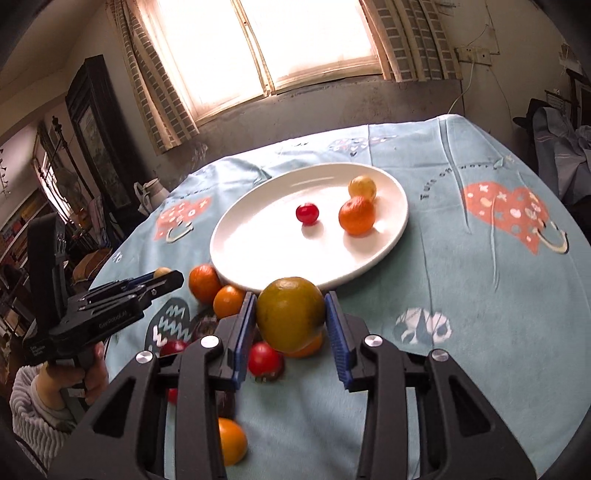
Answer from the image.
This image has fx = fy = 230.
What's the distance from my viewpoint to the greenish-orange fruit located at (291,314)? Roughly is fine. roughly 10 centimetres
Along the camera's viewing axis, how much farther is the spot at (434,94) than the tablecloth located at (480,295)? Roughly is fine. roughly 58 centimetres
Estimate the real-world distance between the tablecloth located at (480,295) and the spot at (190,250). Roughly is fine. roughly 39 centimetres
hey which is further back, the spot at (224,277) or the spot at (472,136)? the spot at (472,136)
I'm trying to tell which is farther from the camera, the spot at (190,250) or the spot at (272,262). the spot at (190,250)
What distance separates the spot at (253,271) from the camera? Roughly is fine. roughly 27 centimetres
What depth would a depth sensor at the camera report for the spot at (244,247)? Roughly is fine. roughly 31 centimetres
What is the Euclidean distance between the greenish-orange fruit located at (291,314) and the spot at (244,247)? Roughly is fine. roughly 21 centimetres
